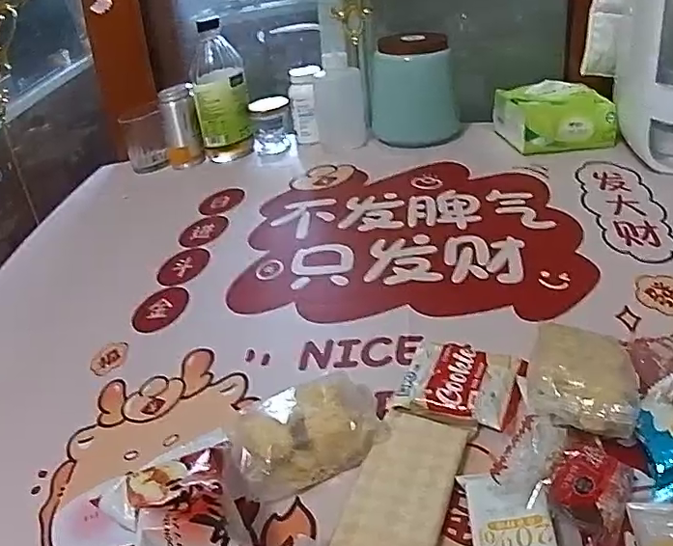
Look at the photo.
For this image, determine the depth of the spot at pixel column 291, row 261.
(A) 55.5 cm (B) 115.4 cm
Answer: (A) 55.5 cm
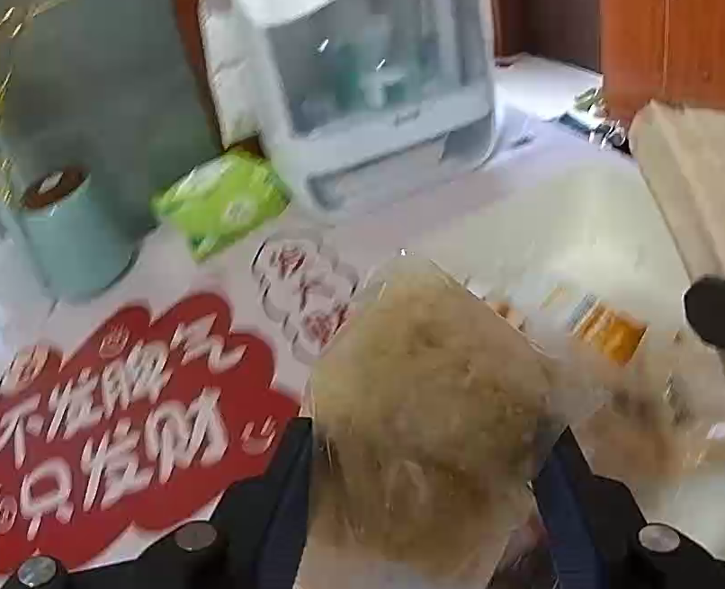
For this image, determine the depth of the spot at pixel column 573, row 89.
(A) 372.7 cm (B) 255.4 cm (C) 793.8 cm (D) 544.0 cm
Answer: (B) 255.4 cm
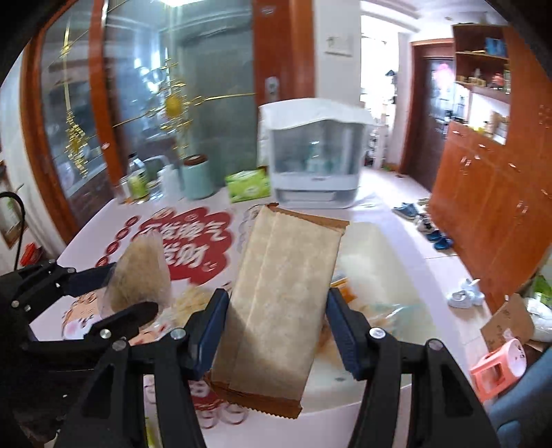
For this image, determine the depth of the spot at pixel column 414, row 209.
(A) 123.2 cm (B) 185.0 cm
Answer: (B) 185.0 cm
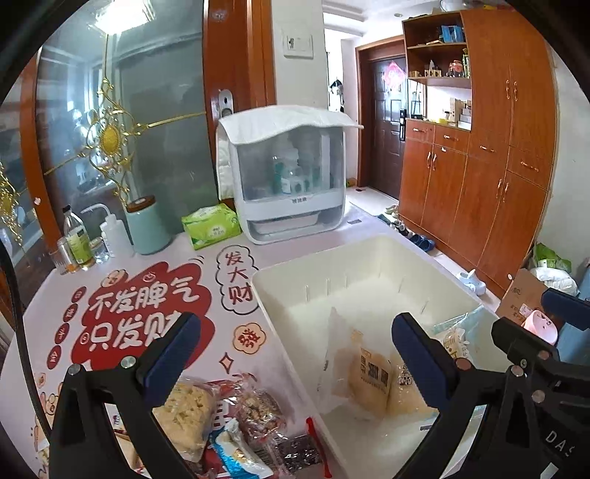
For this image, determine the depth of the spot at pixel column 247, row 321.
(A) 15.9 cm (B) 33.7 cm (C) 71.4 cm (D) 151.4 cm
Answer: (B) 33.7 cm
